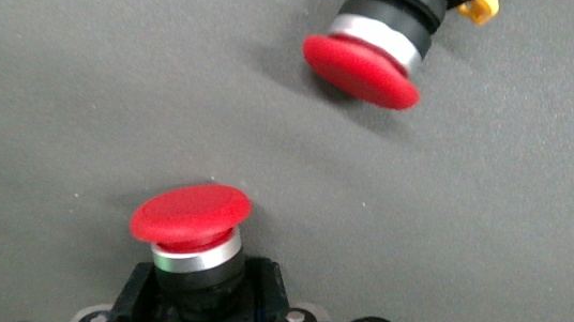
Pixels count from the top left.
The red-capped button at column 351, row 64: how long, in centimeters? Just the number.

3.6

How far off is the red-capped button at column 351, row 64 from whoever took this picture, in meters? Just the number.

0.117

